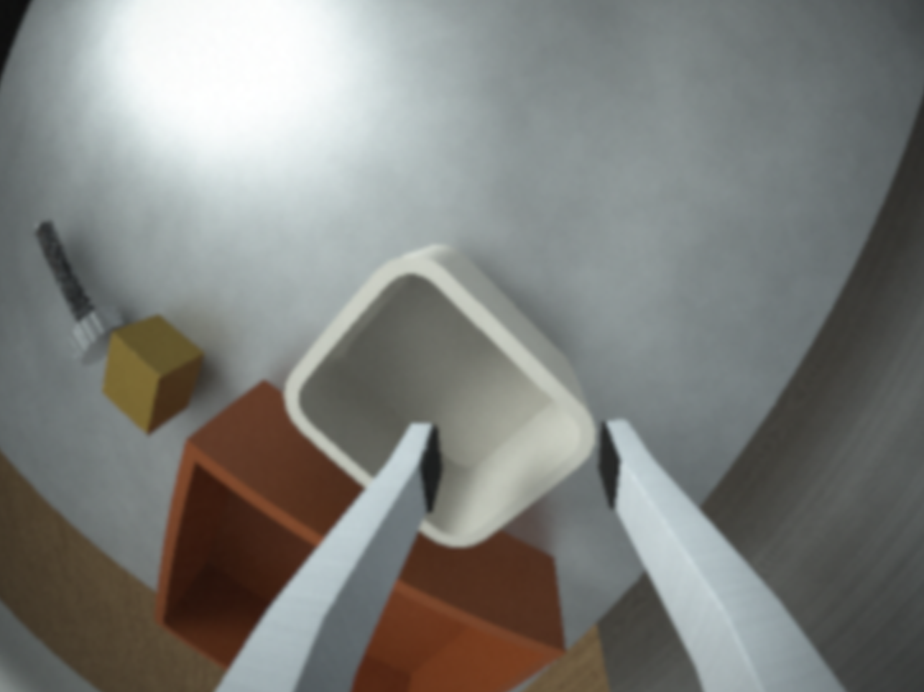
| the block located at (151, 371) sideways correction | 0.180 m left |
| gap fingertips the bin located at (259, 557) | 0.238 m |
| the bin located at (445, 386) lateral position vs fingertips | 0.035 m left |
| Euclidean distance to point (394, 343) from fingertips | 0.097 m |
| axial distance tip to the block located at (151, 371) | 0.037 m |
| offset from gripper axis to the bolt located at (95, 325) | 0.240 m left, then 0.034 m up |
